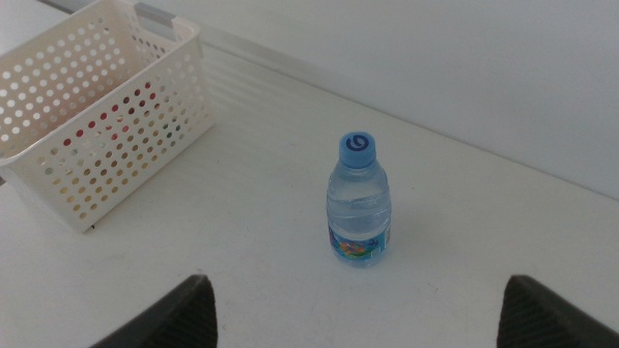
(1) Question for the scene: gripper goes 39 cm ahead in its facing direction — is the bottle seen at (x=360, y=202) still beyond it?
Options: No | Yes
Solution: No
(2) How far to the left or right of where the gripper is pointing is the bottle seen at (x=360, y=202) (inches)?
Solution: 0.7 in to the right.
